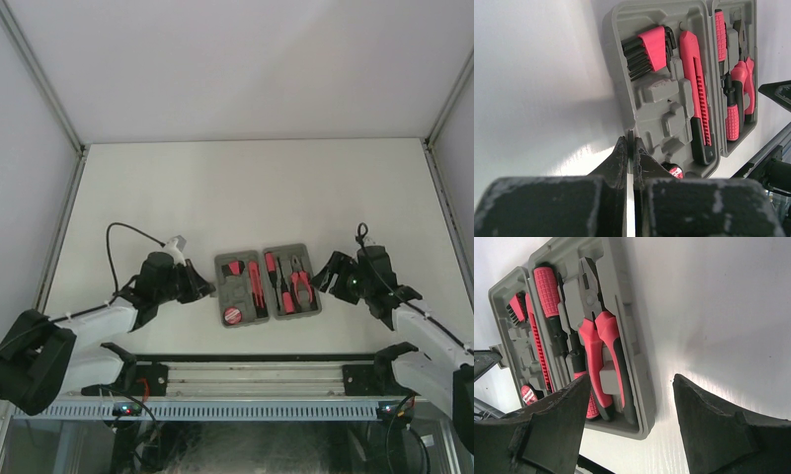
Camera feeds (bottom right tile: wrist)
Query: which way to nudge the arm for the pliers located at column 600, row 343, left or right
Format: JSON
Result: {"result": "left"}
Query: How much approach distance remains between the fingertips and the pliers located at column 600, row 343? (in inches) Format: JSON
Result: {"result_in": 1.8}
